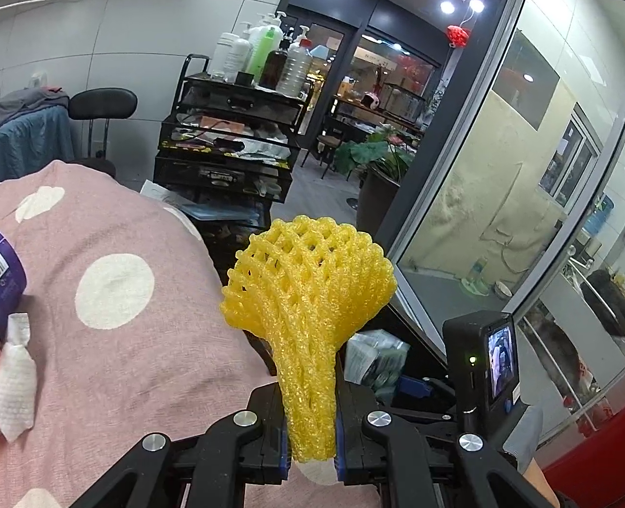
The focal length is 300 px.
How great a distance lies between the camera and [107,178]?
310 millimetres

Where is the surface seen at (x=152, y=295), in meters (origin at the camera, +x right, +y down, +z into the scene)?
(-0.118, 0.028, 0.195)

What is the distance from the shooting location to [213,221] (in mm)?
721

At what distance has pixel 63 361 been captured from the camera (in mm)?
138

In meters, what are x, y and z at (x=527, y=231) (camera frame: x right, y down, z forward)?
(1.677, -0.224, 1.893)

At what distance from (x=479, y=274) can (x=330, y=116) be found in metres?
2.88

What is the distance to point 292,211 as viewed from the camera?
2374 millimetres

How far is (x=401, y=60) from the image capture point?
12.159 feet

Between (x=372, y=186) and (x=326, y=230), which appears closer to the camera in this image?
(x=326, y=230)

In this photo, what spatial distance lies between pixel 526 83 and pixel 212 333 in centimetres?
199.5

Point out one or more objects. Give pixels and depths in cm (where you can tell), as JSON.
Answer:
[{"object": "black chair", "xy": [103, 107], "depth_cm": 84.4}, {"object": "glass wall", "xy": [521, 194]}, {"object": "black mesh trolley", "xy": [225, 155]}, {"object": "leafy potted plant", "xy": [373, 155], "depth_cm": 193.2}, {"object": "pink polka-dot bedcover", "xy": [133, 345], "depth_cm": 16.0}]

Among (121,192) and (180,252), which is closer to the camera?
(180,252)

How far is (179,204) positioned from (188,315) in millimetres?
594

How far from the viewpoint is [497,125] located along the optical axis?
4.352ft

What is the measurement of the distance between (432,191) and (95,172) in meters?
1.53

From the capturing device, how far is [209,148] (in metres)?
0.62

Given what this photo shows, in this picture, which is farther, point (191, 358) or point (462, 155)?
point (462, 155)

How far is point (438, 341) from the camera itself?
131.5 centimetres
